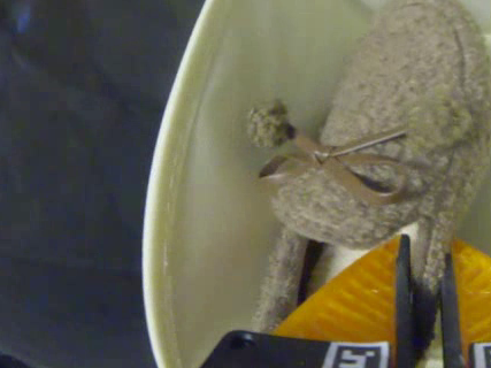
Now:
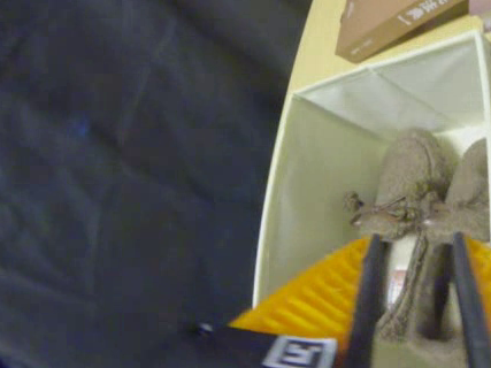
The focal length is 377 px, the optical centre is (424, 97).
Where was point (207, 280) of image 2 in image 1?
[112, 213]
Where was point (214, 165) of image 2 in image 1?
[131, 60]
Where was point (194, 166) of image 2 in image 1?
[107, 60]
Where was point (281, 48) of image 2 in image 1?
out of view
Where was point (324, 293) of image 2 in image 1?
on the gripper
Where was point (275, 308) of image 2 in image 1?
on the gripper
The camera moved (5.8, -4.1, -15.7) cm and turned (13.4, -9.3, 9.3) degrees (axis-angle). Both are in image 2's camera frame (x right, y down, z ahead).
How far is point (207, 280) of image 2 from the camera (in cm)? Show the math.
In image 1: (112, 213)
Lens distortion: too large to triangulate
Depth by eye ≈ 54.6 cm
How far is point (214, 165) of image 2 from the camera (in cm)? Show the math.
In image 1: (131, 60)
Lens distortion: too large to triangulate
Depth by eye ≈ 64.9 cm
